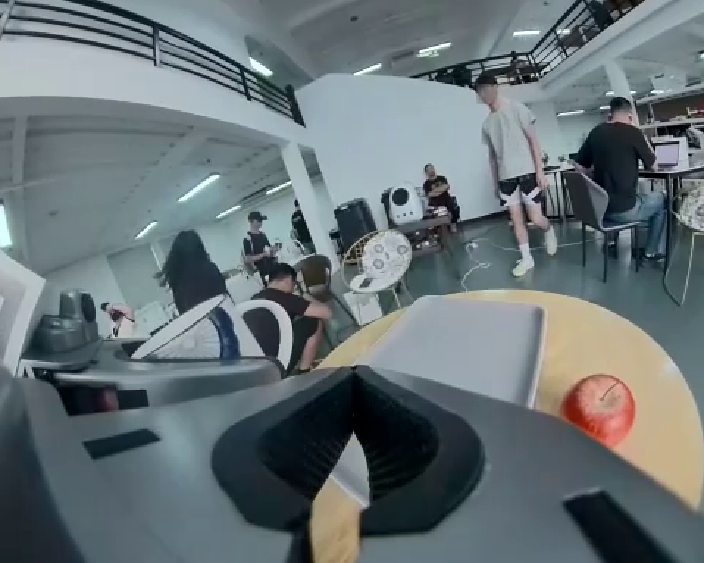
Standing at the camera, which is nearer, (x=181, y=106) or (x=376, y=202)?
(x=181, y=106)

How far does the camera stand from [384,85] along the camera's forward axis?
10.349ft

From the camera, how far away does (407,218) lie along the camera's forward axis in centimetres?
199.4

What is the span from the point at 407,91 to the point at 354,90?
3.235 feet

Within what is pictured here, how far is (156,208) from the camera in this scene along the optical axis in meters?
3.558

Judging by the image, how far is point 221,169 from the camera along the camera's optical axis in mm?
3443

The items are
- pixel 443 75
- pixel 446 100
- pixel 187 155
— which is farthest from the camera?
pixel 443 75

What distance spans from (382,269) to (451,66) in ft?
19.749

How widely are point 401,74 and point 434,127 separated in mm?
4892

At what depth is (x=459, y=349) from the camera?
334mm

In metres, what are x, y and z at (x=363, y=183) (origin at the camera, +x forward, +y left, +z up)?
(3.898, -0.221, 1.838)

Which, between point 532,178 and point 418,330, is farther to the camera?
point 532,178

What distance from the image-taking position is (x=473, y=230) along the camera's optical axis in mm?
3340

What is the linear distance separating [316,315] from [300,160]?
288.6 centimetres

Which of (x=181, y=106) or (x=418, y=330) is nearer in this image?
(x=418, y=330)

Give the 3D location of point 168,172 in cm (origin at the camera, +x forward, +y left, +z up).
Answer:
(261.2, 286.0, 161.9)

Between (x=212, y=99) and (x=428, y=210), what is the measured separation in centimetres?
258.6

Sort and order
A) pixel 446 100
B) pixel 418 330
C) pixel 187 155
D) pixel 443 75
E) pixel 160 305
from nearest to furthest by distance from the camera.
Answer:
pixel 418 330 < pixel 187 155 < pixel 446 100 < pixel 443 75 < pixel 160 305

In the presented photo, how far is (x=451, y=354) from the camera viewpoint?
329 mm

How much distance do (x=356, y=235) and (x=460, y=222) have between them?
1.993 metres

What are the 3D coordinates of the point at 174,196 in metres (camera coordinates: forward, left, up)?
(3.494, 3.518, 1.607)

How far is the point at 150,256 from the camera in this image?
513.5cm

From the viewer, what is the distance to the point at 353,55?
4951 mm
